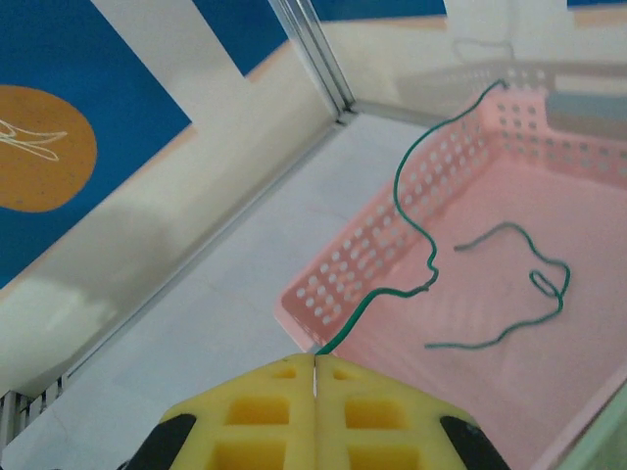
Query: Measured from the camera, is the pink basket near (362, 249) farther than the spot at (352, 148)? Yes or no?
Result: No.
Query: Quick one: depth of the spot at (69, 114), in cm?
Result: 49.8cm.
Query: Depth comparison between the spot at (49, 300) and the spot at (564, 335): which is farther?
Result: The spot at (49, 300).
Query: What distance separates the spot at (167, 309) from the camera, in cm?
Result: 53.2cm.
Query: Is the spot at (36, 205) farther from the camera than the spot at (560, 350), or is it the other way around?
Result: The spot at (36, 205).
